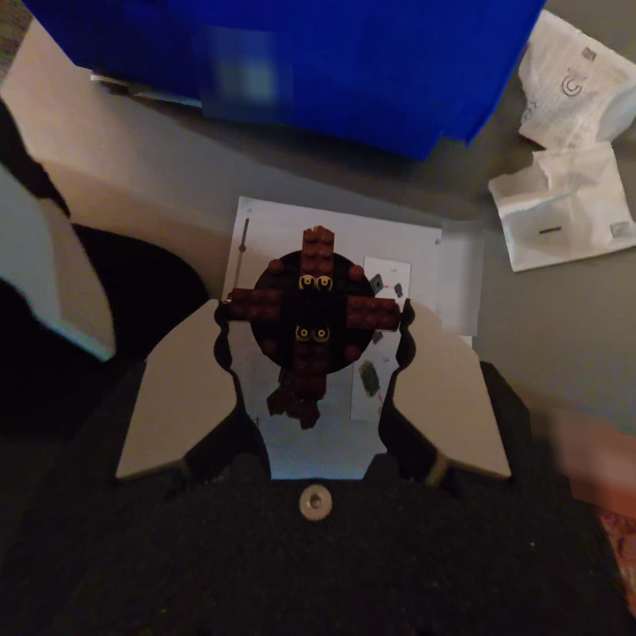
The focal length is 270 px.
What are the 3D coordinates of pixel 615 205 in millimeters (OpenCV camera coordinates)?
(229, -86, 205)

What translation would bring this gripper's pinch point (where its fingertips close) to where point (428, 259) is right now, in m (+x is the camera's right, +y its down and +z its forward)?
(0.083, -0.033, 0.054)

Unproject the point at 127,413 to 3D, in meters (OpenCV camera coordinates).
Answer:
(-0.049, 0.025, 0.069)

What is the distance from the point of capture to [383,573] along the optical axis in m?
0.04

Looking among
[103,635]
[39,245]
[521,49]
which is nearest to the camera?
[103,635]

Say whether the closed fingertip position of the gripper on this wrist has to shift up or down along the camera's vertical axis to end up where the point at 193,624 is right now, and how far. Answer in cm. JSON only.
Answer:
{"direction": "down", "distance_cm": 5.3}

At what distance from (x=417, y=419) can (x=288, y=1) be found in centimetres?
18.8

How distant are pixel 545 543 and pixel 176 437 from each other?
77mm

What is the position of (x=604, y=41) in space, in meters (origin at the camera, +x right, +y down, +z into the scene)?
(0.265, -0.256, 0.247)

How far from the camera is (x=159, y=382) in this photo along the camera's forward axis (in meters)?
0.08

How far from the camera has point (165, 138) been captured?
19.8 cm

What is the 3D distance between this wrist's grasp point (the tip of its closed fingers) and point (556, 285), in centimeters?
19.2

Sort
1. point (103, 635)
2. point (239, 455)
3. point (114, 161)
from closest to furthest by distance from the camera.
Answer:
1. point (103, 635)
2. point (239, 455)
3. point (114, 161)

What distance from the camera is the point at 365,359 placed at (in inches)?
7.11

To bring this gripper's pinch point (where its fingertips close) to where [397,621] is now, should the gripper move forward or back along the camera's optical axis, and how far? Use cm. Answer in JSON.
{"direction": "back", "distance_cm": 10.6}

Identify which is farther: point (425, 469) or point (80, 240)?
point (80, 240)

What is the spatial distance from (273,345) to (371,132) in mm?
166

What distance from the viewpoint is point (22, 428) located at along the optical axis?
0.15 metres

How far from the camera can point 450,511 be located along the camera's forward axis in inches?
1.89

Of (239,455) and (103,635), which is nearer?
(103,635)

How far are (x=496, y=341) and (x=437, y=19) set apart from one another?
181 millimetres

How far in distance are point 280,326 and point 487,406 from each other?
8.9 centimetres

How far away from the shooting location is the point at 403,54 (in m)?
0.14

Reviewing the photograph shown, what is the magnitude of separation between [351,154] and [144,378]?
210mm

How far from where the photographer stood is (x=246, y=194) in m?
0.20

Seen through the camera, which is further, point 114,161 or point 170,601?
point 114,161

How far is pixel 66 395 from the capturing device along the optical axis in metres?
0.15
